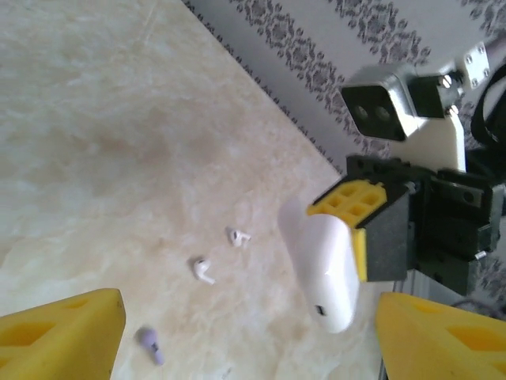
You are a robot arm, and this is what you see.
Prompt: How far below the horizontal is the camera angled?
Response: 43 deg

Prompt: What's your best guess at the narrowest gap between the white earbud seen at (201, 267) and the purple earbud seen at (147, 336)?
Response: 2.8 in

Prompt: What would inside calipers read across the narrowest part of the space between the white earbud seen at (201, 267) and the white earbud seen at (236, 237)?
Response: 1.8 in

